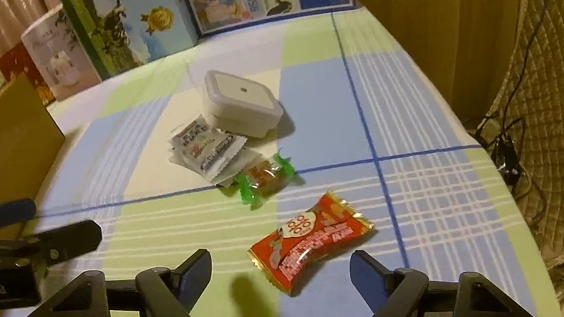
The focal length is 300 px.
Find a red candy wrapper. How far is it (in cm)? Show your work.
Position in the image: (310, 240)
Edges: (265, 274), (352, 208)
Apparent size = sqrt((352 - 265)^2 + (274 - 208)^2) = 109 px
Real size: about 6.7 cm
Depth = focal length * real size / apparent size = 300 * 6.7 / 109 = 18.4 cm
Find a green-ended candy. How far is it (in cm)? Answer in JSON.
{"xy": [266, 179], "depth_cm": 21.5}
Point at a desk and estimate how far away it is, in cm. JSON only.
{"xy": [423, 97], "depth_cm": 25.5}
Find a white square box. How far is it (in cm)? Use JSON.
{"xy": [243, 103], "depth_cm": 22.9}
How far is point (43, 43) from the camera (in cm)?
40.5
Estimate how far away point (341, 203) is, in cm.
19.1
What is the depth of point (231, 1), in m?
0.443
